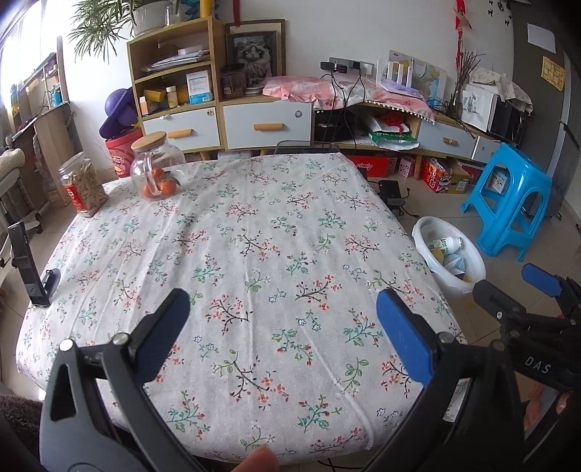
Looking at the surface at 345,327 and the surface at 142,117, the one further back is the surface at 142,117.
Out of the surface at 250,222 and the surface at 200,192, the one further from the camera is the surface at 200,192.
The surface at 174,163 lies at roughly 0.428 m from the camera.
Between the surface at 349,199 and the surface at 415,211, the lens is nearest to the surface at 349,199.
